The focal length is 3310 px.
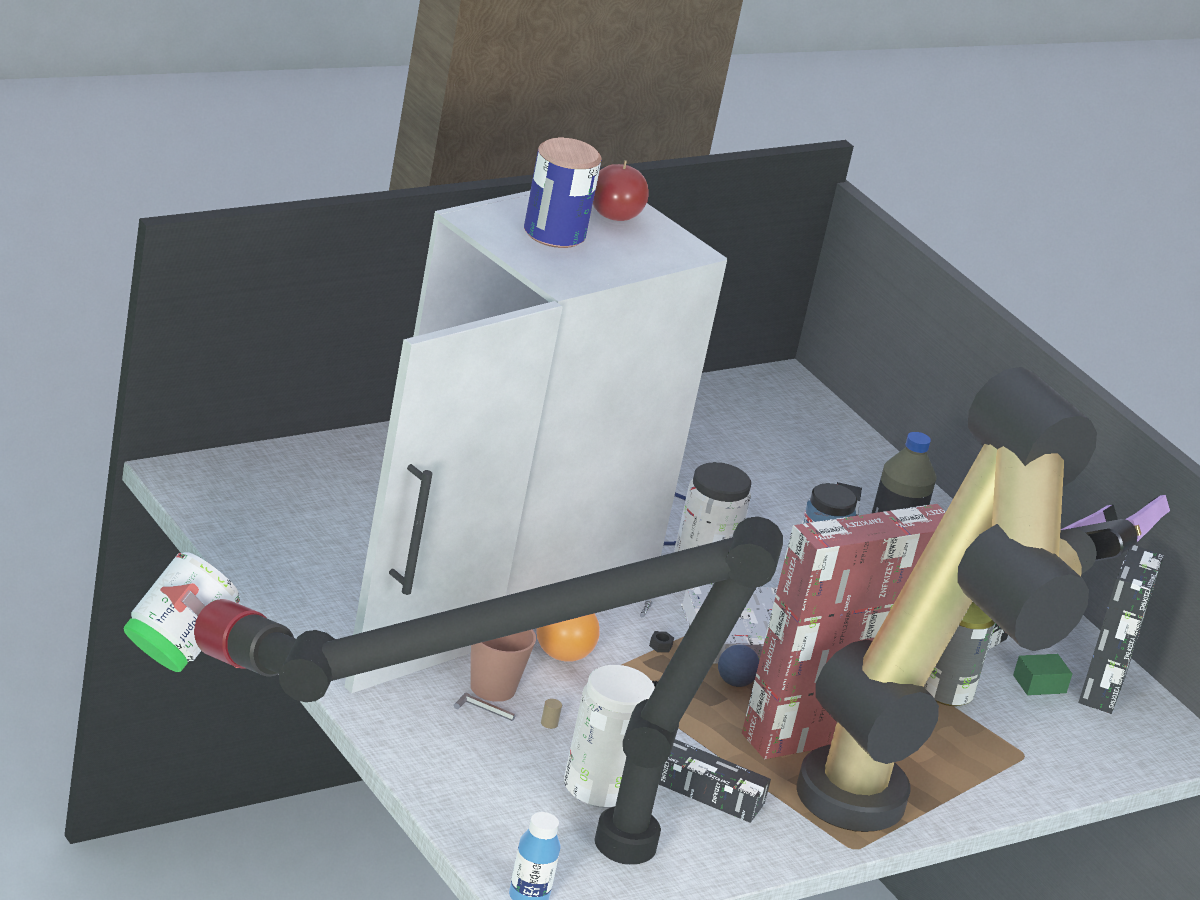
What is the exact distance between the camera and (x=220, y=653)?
139.42 inches

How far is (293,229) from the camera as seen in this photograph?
412.6 centimetres

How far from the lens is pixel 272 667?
3.483 m

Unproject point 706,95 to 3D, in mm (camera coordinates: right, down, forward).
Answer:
(161, -537, 5026)

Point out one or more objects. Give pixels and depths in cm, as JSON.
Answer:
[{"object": "box", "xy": [1120, 628], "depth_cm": 403.0}, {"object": "block", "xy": [1042, 674], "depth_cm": 408.0}]

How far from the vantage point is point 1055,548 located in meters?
3.574

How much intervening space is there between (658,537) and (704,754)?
38.8 cm

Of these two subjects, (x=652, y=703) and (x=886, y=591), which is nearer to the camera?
(x=652, y=703)

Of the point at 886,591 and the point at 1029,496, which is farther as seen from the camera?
the point at 886,591

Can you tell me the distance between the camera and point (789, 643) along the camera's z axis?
149.41 inches

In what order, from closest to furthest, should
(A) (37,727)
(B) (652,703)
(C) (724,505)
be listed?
(B) (652,703) < (C) (724,505) < (A) (37,727)

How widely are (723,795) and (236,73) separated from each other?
10.573 ft

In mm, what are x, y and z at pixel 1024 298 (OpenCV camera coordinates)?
(821, -293, 6413)

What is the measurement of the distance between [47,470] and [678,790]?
5.923 feet

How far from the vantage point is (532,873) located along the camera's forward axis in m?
3.537

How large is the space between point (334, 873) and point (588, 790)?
0.902m

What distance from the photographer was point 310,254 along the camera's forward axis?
416.2 cm

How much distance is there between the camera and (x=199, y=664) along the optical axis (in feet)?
14.540
